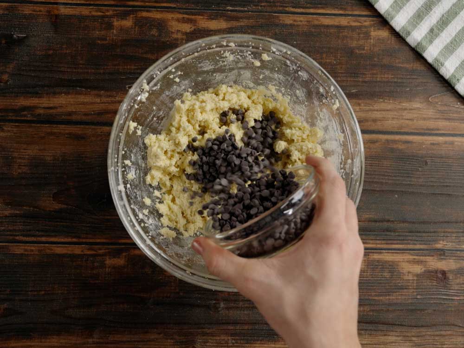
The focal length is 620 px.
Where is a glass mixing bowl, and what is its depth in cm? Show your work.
Pixel: (200, 77)
Edges: (111, 194), (321, 68)
Apparent size = sqrt((321 - 111)^2 + (194 - 68)^2) = 245 px
True size: about 24.3 cm
Depth = focal length * true size / apparent size = 620 * 24.3 / 245 = 61.5 cm
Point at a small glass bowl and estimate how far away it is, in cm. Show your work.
Pixel: (273, 222)
Edges: (232, 251), (318, 190)
Apparent size = sqrt((318 - 232)^2 + (251 - 190)^2) = 105 px
True size: about 8.9 cm
Depth = focal length * true size / apparent size = 620 * 8.9 / 105 = 52.6 cm
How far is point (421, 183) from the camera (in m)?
0.660
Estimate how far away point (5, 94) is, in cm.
64.9
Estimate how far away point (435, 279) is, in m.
0.656
